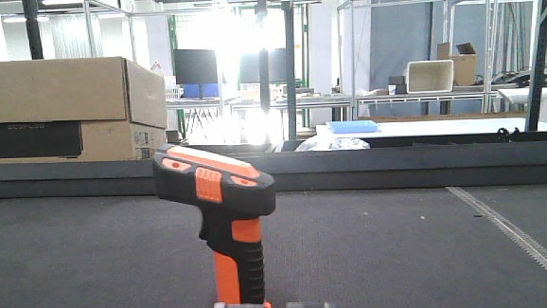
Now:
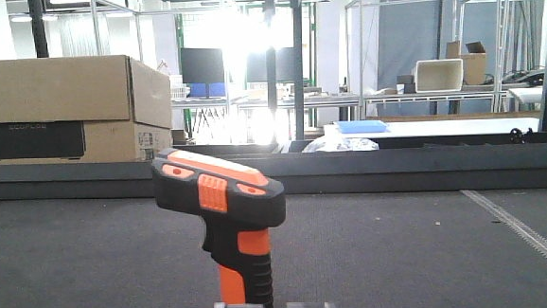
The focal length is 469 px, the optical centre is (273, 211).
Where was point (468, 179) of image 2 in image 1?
[454, 176]
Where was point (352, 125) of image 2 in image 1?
[344, 125]
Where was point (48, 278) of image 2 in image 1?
[50, 270]
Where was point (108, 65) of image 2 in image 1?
[104, 67]
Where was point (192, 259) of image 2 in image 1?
[188, 251]
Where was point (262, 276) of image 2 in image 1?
[255, 261]
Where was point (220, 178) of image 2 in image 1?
[216, 171]
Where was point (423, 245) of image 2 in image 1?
[408, 238]
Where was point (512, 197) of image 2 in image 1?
[494, 193]
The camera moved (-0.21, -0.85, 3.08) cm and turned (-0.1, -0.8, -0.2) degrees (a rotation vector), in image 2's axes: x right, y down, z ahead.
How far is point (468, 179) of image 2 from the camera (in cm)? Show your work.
Same point in image 1: (454, 176)
Lens distortion: small
Without the rotation = (454, 176) rotated by (0.1, 0.8, 0.2) degrees = (462, 176)
Shift in x = 462 - 468 = -6 px, too small to triangulate
Estimated depth ≈ 91.6 cm
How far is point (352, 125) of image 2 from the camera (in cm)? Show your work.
Same point in image 1: (344, 125)
Lens distortion: small
Without the rotation = (344, 125) rotated by (0.1, 0.8, 0.2) degrees = (351, 124)
Shift in x = 351 - 352 = -1 px, too small to triangulate
Estimated depth ≈ 222.3 cm
